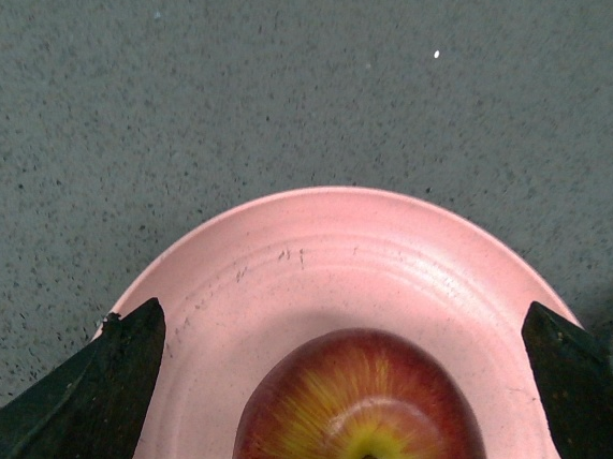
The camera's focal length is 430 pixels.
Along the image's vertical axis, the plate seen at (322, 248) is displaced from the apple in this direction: up.
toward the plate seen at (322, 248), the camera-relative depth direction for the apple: farther
